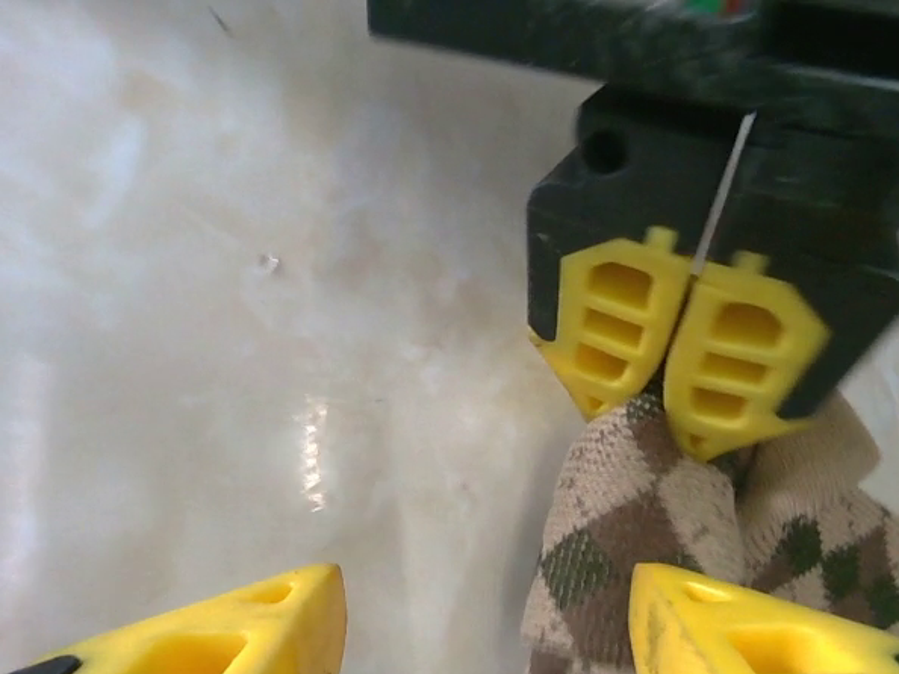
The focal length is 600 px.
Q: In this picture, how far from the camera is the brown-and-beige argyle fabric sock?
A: Approx. 0.134 m.
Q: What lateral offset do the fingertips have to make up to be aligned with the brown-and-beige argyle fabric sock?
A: Right: 0.067 m.
